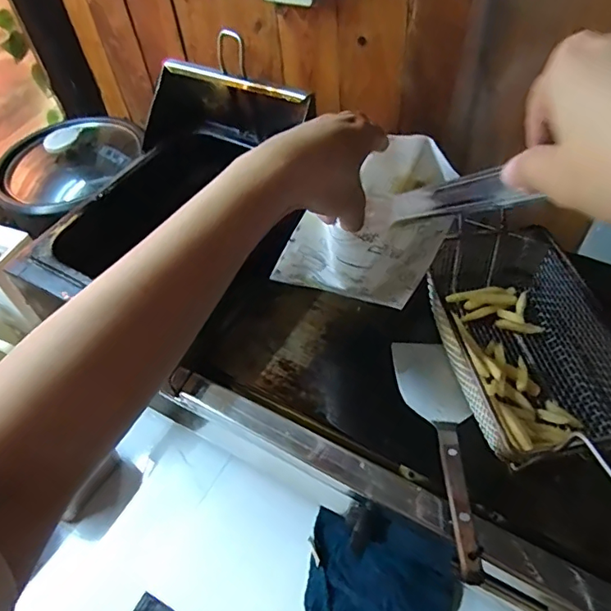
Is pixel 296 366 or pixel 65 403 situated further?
pixel 296 366

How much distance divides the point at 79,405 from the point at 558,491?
37.5cm

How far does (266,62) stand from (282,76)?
0.030 m

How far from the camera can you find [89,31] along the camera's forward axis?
831mm

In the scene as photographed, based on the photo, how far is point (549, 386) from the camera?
46.3 centimetres

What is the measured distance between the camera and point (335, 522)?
555mm

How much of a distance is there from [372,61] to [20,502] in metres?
0.624

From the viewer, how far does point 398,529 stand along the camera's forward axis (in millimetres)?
542

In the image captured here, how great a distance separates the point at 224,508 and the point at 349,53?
584 millimetres

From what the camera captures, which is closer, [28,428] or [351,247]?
[28,428]

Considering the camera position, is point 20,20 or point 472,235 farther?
point 20,20

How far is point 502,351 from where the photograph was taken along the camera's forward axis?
1.552ft

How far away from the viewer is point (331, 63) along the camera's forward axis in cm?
67.9

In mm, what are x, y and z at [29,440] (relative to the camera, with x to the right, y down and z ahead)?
(-119, 58, 221)

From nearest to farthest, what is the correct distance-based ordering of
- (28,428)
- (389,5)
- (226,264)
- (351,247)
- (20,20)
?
(28,428) → (226,264) → (351,247) → (389,5) → (20,20)

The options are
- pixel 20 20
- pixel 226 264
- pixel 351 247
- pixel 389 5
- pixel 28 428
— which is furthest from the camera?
pixel 20 20

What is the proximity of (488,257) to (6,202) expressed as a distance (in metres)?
0.608

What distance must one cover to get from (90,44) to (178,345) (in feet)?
2.605

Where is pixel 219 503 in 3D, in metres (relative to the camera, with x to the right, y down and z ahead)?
(-0.100, 0.230, 0.596)

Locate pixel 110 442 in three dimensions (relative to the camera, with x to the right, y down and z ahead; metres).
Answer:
(-0.097, 0.068, 0.256)

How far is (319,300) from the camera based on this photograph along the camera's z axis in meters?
0.545

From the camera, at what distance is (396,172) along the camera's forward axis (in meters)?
0.414

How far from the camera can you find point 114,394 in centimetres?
24.4
